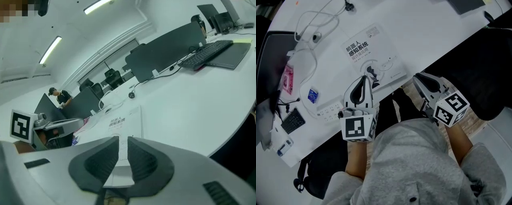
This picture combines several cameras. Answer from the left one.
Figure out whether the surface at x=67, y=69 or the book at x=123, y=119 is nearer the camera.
book at x=123, y=119

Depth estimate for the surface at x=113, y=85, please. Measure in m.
2.45

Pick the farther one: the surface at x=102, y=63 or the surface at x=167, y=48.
surface at x=102, y=63

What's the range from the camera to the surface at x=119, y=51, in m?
3.20

